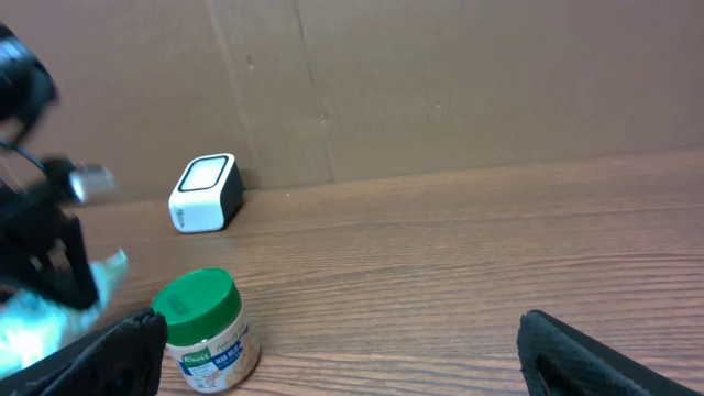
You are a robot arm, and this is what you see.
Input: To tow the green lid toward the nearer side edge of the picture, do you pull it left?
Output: Yes
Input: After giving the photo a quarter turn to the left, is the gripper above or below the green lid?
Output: Above
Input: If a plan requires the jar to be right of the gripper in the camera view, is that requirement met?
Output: No
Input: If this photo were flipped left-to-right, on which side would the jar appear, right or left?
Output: Right
